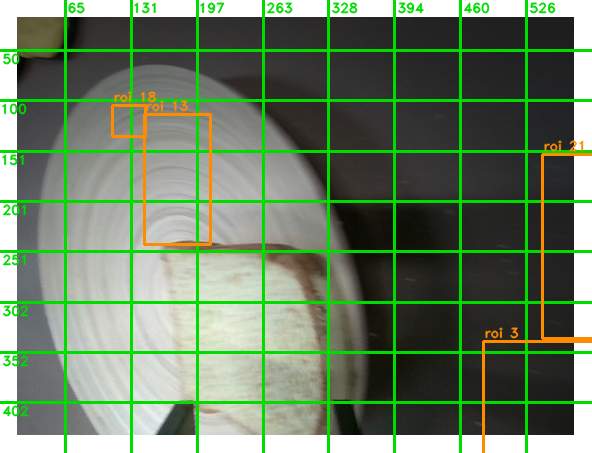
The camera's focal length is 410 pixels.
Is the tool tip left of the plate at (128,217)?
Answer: no
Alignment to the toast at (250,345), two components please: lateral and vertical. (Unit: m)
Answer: 0.010 m left; 0.011 m up
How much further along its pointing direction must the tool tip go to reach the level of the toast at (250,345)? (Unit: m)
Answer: 0.065 m
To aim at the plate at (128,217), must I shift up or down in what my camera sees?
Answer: up
